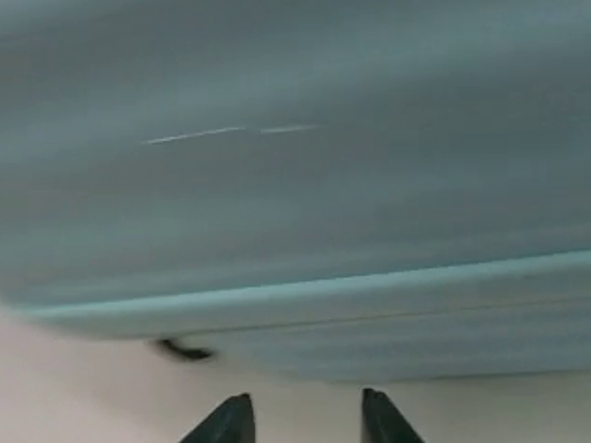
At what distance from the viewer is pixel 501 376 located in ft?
0.91

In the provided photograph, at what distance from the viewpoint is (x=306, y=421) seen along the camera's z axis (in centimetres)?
30.9

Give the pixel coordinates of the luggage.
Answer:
[329,45]

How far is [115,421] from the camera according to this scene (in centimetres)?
35.8

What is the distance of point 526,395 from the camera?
0.27m

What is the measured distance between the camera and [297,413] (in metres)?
0.31

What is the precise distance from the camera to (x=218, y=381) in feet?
1.12

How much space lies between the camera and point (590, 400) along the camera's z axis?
25.7cm

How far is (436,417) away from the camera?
0.28 meters
